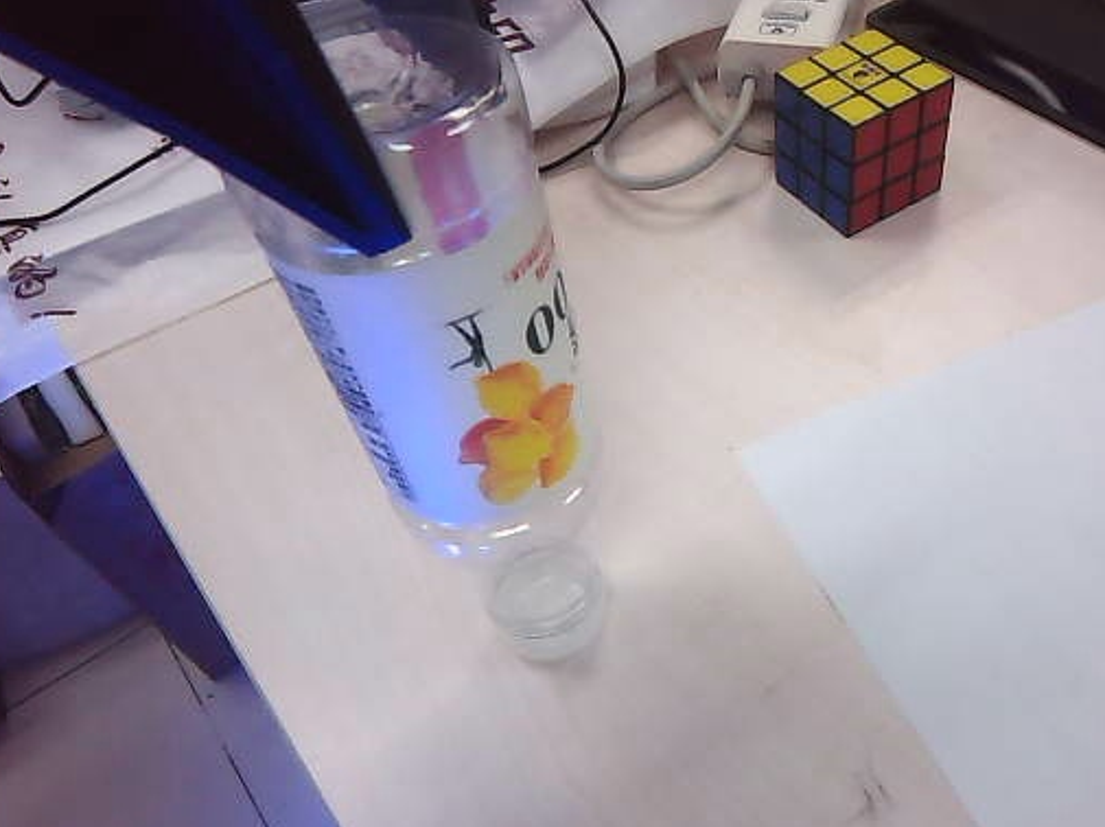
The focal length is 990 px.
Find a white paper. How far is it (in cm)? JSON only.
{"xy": [1088, 539], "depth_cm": 36.0}
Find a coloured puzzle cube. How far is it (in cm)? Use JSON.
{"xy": [858, 108], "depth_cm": 43.1}
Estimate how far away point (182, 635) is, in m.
1.289
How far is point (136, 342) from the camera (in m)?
0.469
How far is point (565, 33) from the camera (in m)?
0.532
